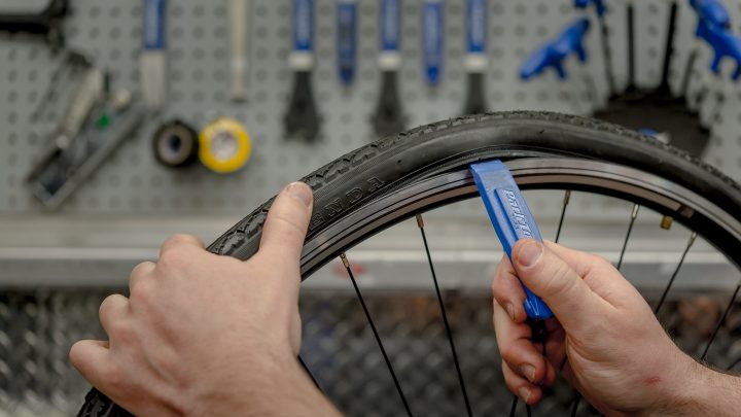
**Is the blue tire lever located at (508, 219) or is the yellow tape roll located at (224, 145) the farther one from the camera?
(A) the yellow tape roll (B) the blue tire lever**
A

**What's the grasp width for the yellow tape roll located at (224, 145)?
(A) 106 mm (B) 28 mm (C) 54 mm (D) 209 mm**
C

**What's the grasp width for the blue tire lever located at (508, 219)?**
24 mm.

